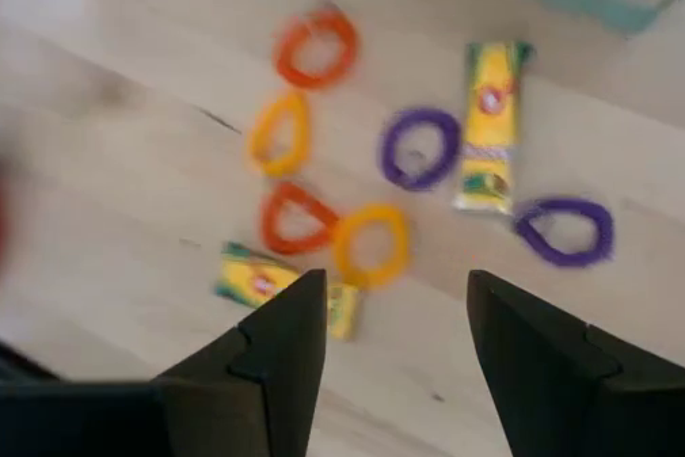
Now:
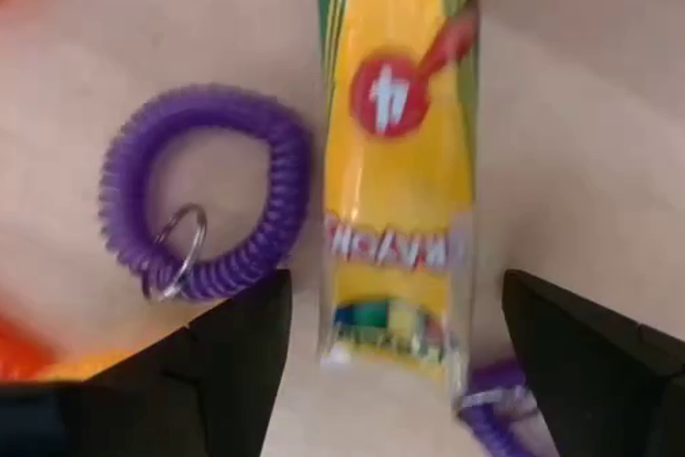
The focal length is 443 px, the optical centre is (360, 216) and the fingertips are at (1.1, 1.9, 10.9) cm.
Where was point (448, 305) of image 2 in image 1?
[508, 175]
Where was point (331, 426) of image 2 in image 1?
[459, 243]
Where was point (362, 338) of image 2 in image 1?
[472, 191]
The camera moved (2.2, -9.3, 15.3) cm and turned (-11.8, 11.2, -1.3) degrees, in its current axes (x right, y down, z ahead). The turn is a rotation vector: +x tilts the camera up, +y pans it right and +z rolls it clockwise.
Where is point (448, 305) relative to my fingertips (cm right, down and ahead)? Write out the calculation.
In image 1: (508, 175)
Lens distortion: small
With the camera's turn undone = (508, 175) rotated by (11.8, -11.2, 1.3) degrees = (422, 86)
Shift in y = 86 - 305 = -219 px
Pixels from centre = 86 - 216 = -130 px
Depth = (focal length * move down - pixels from centre * move ahead) / shift = (443 * (-9.3) - (-130) * 15.3) / (-219) = (-4119.9 - (-1989)) / (-219) = -2130.9 / (-219) = 9.7 cm
Right of the camera = (x - centre x) * depth / focal length = (448 - 360) * 9.7 / 443 = 1.9 cm
Down from the camera = (y - centre y) * depth / focal length = (305 - 216) * 9.7 / 443 = 1.9 cm
Offset = (right, down, depth) - fingertips = (1.9, 1.9, 9.7) - (1.1, 1.9, 10.9) = (0.8, 0.0, -1.2) cm
Would closing now pinch that exact spot? yes
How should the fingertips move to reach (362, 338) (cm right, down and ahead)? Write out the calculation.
In image 1: (472, 191)
Lens distortion: small
With the camera's turn undone = (472, 191) rotated by (11.8, -11.2, 1.3) degrees = (387, 101)
Shift in y = 101 - 338 = -237 px
Pixels from centre = 101 - 216 = -115 px
Depth = (focal length * move down - pixels from centre * move ahead) / shift = (443 * (-9.3) - (-115) * 15.3) / (-237) = (-4119.9 - (-1759.5)) / (-237) = -2360.4 / (-237) = 10.0 cm
Right of the camera = (x - centre x) * depth / focal length = (362 - 360) * 10.0 / 443 = 0.0 cm
Down from the camera = (y - centre y) * depth / focal length = (338 - 216) * 10.0 / 443 = 2.8 cm
Offset = (right, down, depth) - fingertips = (0.0, 2.8, 10.0) - (1.1, 1.9, 10.9) = (-1.1, 0.9, -0.9) cm
Would closing now pinch that exact spot? yes
